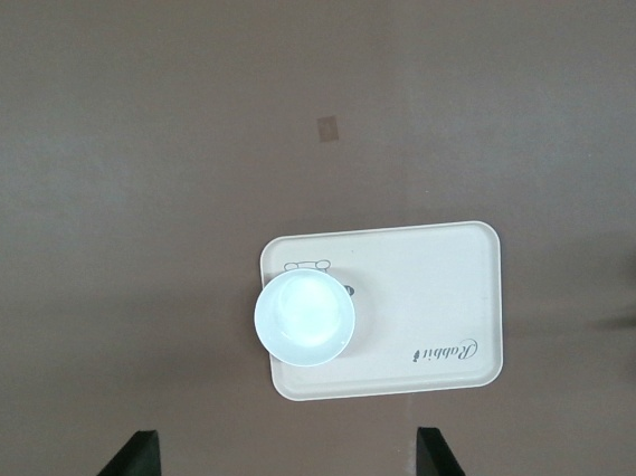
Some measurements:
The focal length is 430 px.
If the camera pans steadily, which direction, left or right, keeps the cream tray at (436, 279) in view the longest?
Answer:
right
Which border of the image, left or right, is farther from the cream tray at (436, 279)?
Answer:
left
